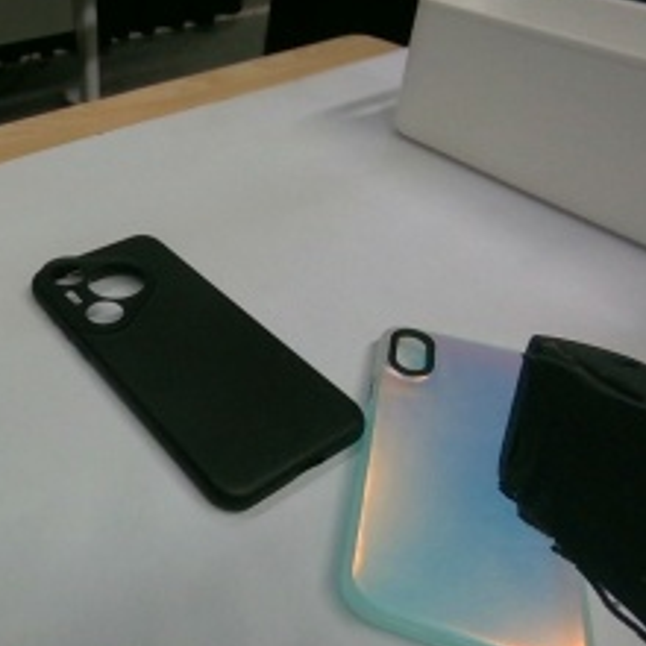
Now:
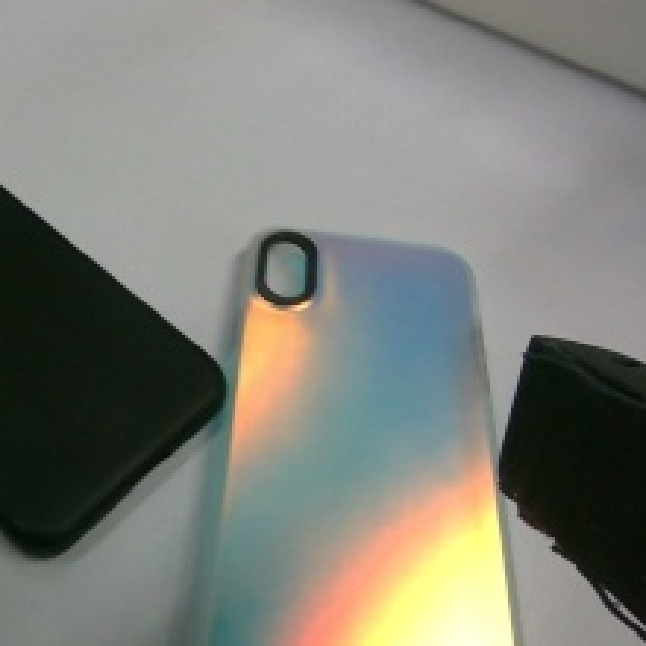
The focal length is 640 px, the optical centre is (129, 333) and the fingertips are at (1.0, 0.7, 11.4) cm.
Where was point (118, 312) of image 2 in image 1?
[287, 363]
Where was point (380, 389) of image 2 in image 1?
[480, 436]
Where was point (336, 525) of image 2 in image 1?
[448, 521]
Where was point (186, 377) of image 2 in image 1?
[334, 410]
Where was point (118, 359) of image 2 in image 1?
[287, 392]
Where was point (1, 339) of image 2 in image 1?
[203, 369]
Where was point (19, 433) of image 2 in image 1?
[216, 428]
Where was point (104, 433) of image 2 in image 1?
[277, 436]
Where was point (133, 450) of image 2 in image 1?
[295, 452]
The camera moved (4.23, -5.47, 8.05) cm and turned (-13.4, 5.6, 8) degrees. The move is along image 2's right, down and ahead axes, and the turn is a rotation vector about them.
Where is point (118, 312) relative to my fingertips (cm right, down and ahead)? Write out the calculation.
Same point in image 1: (287, 363)
Lens distortion: small
Without the rotation = (287, 363) rotated by (13.4, -5.6, -8) degrees = (217, 195)
Disparity in y = 195 - 312 = -117 px
Pixels from centre = 195 - 333 = -138 px
Depth = (focal length · move down - pixels from centre · move ahead) / disparity = (640 · (-5.47) - (-138) · 8.05) / (-117) = (-3500.8 - (-1110.9)) / (-117) = -2389.9 / (-117) = 20.4 cm
Right of the camera = (x - centre x) · depth / focal length = (118 - 129) · 20.4 / 640 = -0.4 cm
Down from the camera = (y - centre y) · depth / focal length = (312 - 333) · 20.4 / 640 = -0.7 cm
Offset = (right, down, depth) - fingertips = (-0.4, -0.7, 20.4) - (1.0, 0.7, 11.4) = (-1.4, -1.4, 9.0) cm
Between the fingers? no
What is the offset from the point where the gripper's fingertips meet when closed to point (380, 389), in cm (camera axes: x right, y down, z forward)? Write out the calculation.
Same point in image 1: (480, 436)
Lens distortion: small
Without the rotation = (480, 436) rotated by (13.4, -5.6, -8) degrees = (402, 241)
Disparity in y = 241 - 389 = -148 px
Pixels from centre = 241 - 333 = -92 px
Depth = (focal length · move down - pixels from centre · move ahead) / disparity = (640 · (-5.47) - (-92) · 8.05) / (-148) = (-3500.8 - (-740.6)) / (-148) = -2760.2 / (-148) = 18.6 cm
Right of the camera = (x - centre x) · depth / focal length = (380 - 129) · 18.6 / 640 = 7.3 cm
Down from the camera = (y - centre y) · depth / focal length = (389 - 333) · 18.6 / 640 = 1.6 cm
Offset = (right, down, depth) - fingertips = (7.3, 1.6, 18.6) - (1.0, 0.7, 11.4) = (6.3, 0.9, 7.2) cm
Between the fingers? no
